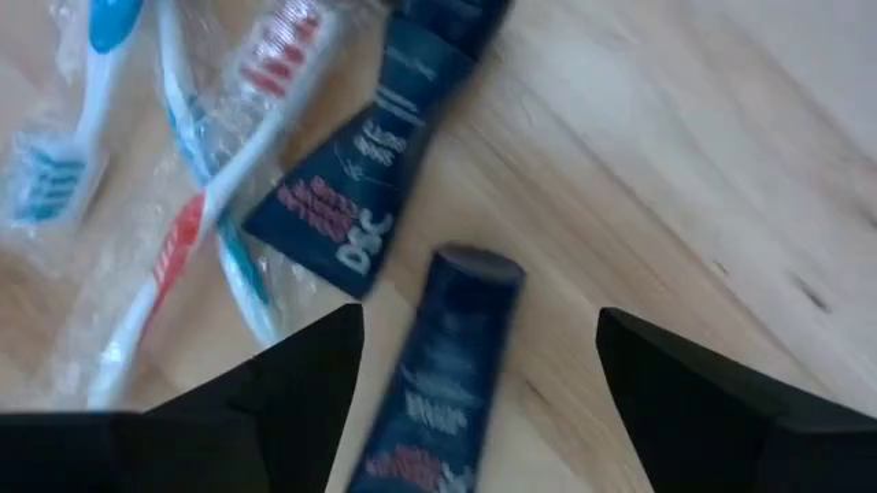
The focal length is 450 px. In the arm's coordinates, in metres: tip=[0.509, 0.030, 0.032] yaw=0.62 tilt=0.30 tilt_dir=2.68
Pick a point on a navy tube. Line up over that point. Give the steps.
Navy tube: pixel (441, 363)
Going straight down, the gripper lands at: (485, 310)
Error right in the picture ≈ -0.012 m
Error up in the picture ≈ -0.015 m
Picture right, in the arm's axes = (cos(yaw), sin(yaw)) = (cos(0.62), sin(0.62)) = (0.814, 0.581)
Picture up, in the arm's axes = (-sin(yaw), cos(yaw)) = (-0.581, 0.814)
Move = error right × picture right + error up × picture up = -0.012 × (0.814, 0.581) + (-0.015) × (-0.581, 0.814) = (-0.001, -0.019) m
New position = tip + move = (0.509, 0.030) + (-0.001, -0.019) = (0.508, 0.011) m
Length of the move = √((-0.001)² + (-0.019)²) = 0.019 m
Lined up to begin with (within 0.02 m)? 0.019 < 0.02, so yes
